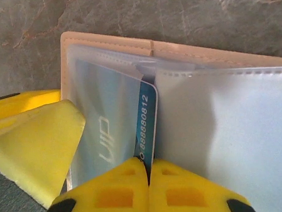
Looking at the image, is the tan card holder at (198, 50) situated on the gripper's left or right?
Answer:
right
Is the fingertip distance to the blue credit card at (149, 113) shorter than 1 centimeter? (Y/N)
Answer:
N
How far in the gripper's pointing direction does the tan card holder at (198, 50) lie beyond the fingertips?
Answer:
1.4 centimeters
